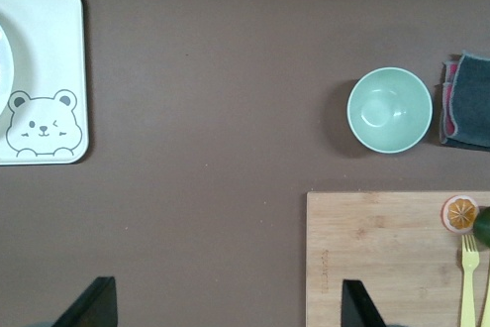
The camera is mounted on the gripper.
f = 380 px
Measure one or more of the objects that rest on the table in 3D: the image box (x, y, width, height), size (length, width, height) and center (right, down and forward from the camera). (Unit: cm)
mint green bowl: [347, 67, 86, 87], [11.8, 11.0, 4.9], [20.7, -7.7, 55.3] cm

